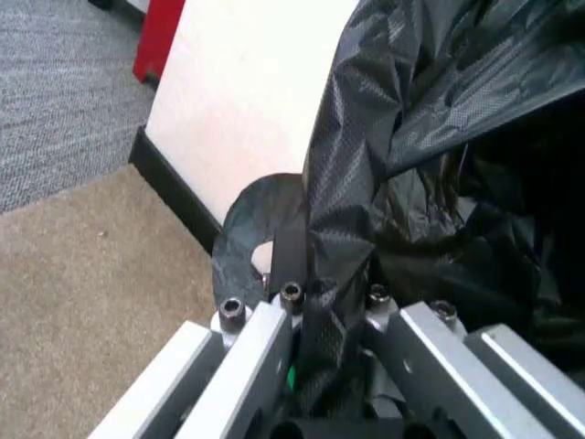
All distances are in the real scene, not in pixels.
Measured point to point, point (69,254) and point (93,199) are 8.8 cm apart.
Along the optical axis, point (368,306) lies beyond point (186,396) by 2.7 cm.
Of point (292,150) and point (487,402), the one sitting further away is point (292,150).
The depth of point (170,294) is 45.5 cm.
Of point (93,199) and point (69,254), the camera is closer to point (69,254).
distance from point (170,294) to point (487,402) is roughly 45.8 cm
